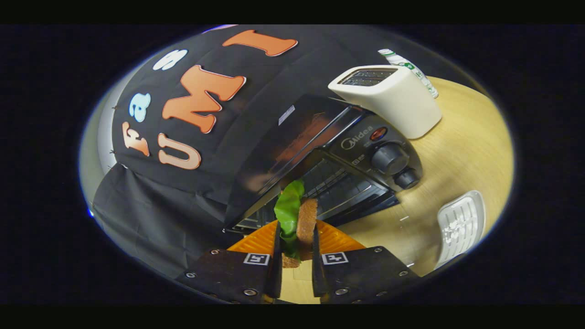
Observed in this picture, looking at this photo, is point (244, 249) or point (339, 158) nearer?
point (244, 249)

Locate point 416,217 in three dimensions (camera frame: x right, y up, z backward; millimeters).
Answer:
(179, -81, -158)

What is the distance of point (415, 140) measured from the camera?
0.677ft

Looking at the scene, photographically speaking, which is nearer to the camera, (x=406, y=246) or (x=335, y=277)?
(x=335, y=277)

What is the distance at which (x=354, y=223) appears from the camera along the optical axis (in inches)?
9.70

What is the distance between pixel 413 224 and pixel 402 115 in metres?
0.198

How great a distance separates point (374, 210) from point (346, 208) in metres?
0.054

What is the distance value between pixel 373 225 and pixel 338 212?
2.91 inches

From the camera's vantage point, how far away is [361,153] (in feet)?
0.433

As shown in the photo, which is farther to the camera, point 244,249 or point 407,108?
point 407,108

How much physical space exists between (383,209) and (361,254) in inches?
6.92

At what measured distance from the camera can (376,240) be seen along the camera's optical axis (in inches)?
7.70

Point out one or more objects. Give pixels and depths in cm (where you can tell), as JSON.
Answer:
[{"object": "black booth cloth", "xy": [151, 200]}, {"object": "black toaster oven", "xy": [347, 151], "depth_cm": 12.9}, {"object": "ridged white tray", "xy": [460, 226]}, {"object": "wooden table", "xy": [461, 151]}, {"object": "green lettuce leaf", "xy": [288, 205]}, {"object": "wire rack", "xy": [338, 183]}]

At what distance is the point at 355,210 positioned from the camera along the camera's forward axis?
0.242 meters

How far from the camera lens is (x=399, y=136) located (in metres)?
0.122

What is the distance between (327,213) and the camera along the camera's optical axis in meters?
0.285

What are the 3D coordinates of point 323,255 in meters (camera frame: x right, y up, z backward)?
(0.016, -0.056, -0.072)

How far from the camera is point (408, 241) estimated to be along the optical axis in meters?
0.149
